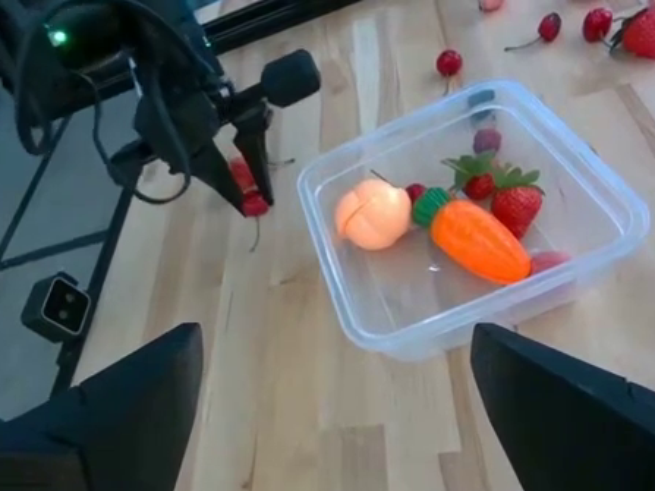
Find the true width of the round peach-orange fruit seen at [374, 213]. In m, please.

0.055 m

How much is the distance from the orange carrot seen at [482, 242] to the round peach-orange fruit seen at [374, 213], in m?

0.076 m

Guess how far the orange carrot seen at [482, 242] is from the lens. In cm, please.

29.9 cm

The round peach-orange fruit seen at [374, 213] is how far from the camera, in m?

0.337 m

